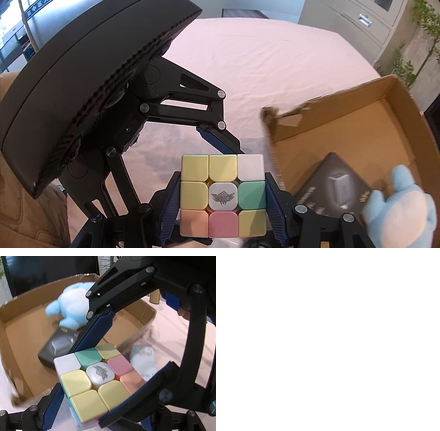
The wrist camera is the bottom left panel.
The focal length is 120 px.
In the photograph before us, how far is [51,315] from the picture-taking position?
0.312m

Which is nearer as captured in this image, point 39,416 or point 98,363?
point 39,416

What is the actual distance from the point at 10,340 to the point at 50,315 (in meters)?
0.154

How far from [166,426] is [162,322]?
47.1 cm

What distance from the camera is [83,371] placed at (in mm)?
103

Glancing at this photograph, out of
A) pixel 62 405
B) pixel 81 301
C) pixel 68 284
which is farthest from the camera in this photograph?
pixel 68 284

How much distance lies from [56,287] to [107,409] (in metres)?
0.469

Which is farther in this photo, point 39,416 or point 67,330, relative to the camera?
point 67,330

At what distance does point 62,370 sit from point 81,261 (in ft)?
4.559

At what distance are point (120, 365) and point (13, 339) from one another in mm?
343

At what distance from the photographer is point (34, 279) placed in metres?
0.823

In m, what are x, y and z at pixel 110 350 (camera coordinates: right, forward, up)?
(0.003, 0.127, -0.007)

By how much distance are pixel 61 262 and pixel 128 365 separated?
1277 mm

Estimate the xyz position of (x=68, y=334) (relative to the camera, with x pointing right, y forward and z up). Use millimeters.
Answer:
(-93, 265, 23)

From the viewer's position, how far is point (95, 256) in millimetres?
1142

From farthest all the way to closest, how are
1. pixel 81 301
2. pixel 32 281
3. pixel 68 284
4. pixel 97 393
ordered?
pixel 32 281
pixel 68 284
pixel 81 301
pixel 97 393

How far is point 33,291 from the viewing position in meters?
0.335

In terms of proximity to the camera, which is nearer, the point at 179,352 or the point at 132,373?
the point at 132,373

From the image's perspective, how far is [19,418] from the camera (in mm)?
58

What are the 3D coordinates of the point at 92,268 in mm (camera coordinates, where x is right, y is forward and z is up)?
(-161, 1214, 934)

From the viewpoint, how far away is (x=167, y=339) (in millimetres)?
381

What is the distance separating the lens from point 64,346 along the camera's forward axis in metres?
0.243

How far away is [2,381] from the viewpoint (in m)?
0.234
